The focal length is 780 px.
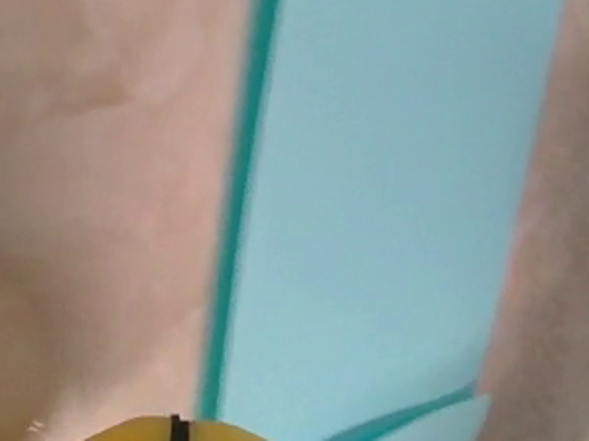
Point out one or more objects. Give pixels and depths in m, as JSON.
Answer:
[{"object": "sheet", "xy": [394, 154], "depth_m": 0.147}]

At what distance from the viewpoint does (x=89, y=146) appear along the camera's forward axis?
9.1 cm

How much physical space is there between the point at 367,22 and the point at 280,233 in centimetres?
3.8

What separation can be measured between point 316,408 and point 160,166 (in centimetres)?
6.3

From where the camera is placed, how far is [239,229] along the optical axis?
0.116 metres

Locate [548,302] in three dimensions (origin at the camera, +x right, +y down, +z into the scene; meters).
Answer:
(0.069, 0.022, 0.227)

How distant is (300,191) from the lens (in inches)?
4.98

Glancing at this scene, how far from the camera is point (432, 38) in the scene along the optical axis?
14.8 cm

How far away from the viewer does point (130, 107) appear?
0.095m

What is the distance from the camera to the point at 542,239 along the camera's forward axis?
213 millimetres

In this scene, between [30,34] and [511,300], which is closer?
[30,34]

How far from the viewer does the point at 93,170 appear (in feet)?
0.303

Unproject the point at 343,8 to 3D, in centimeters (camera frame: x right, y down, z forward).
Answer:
(0.8, -3.4, 12.5)

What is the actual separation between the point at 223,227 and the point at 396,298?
5.6 cm

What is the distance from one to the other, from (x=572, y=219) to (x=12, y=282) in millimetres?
177

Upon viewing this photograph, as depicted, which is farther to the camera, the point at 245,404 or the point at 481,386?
the point at 481,386

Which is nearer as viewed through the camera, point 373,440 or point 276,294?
point 276,294

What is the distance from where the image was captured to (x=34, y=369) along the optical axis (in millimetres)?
92
